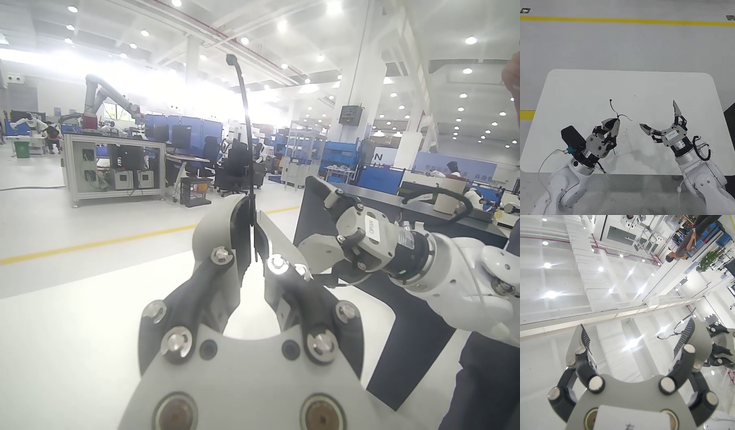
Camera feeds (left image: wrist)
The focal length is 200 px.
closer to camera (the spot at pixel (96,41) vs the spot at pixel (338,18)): the spot at pixel (338,18)
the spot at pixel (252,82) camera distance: 24.4 ft
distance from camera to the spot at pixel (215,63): 22.2 ft
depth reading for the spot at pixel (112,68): 19.2 ft
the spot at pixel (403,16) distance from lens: 10.7 ft
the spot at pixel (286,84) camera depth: 23.9 ft
